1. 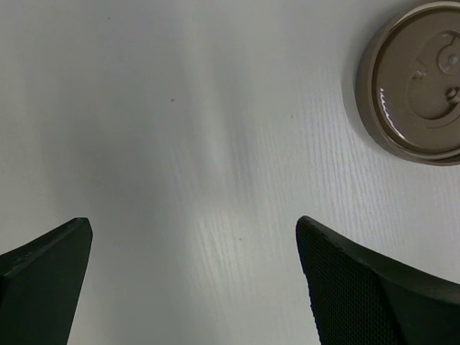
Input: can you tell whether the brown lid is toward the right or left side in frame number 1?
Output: Right.
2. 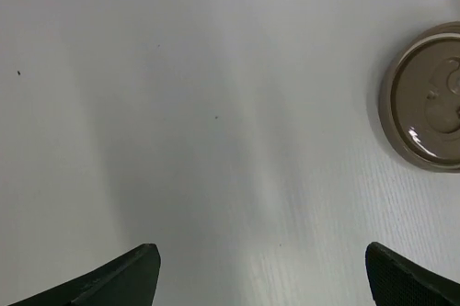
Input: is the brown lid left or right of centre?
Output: Right.
